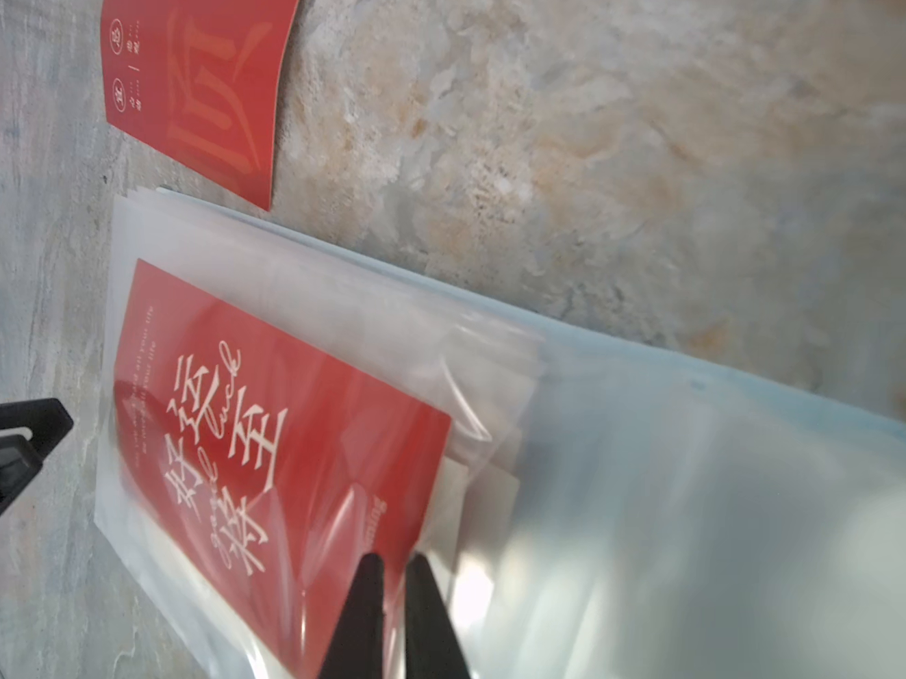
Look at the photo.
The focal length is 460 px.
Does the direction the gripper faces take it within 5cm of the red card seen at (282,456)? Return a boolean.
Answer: True
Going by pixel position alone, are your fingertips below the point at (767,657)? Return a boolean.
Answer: False
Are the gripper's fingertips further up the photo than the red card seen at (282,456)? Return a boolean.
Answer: False
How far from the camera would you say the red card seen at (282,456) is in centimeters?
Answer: 12.9
